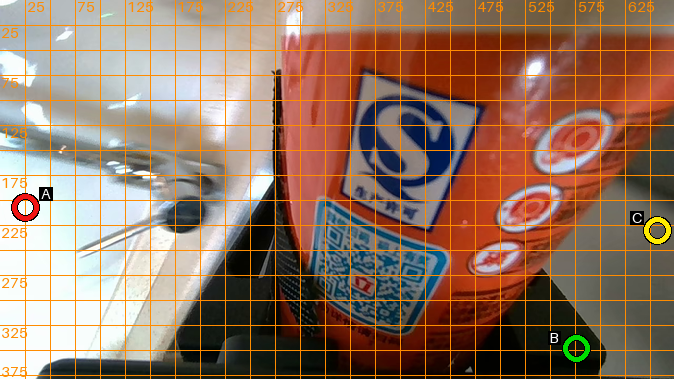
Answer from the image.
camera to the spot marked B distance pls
0.072 m
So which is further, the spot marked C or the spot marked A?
the spot marked A
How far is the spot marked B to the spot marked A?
0.509 m
